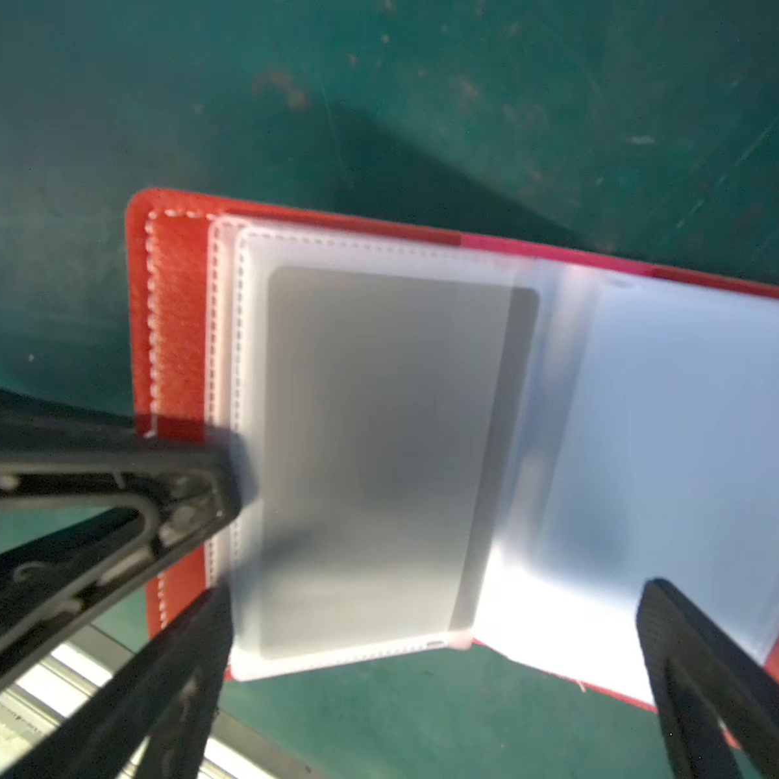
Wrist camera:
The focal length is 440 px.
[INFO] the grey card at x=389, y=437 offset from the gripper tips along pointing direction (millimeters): 14
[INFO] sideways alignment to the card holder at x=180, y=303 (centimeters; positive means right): -4
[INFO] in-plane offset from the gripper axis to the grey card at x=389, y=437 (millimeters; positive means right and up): [-6, 36]
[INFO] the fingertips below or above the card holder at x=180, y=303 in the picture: below
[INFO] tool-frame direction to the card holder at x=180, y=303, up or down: up
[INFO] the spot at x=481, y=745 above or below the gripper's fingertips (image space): below
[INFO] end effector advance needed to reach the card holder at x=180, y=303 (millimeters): 14
